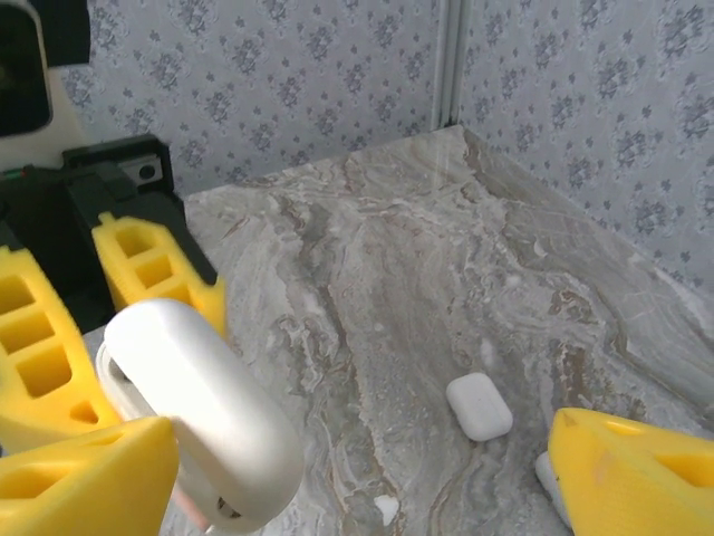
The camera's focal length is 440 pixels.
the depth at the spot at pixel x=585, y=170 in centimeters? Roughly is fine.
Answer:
60
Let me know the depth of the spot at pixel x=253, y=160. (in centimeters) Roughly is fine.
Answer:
75
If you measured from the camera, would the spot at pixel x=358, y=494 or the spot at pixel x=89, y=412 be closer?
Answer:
spot at pixel x=89, y=412
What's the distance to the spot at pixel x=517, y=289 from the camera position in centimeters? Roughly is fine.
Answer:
50
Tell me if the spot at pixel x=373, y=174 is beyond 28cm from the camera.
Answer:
yes
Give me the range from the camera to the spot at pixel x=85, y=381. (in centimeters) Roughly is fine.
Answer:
11
